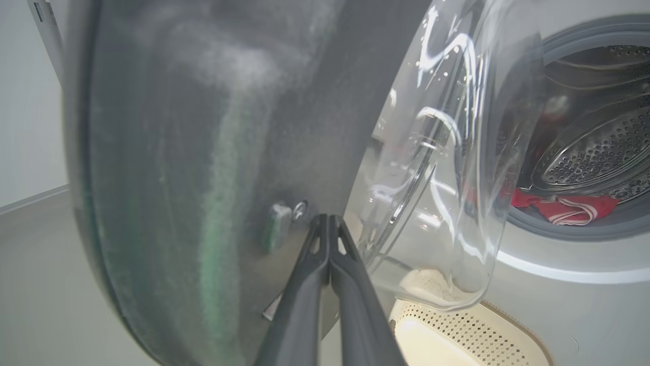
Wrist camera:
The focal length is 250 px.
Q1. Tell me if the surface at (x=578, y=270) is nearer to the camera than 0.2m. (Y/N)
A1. N

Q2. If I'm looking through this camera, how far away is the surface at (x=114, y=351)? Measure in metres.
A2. 0.429

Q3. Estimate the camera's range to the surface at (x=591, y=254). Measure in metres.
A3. 0.402

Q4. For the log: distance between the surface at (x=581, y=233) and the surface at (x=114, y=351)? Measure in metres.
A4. 0.850

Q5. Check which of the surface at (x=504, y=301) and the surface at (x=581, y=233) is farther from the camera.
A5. surface at (x=504, y=301)

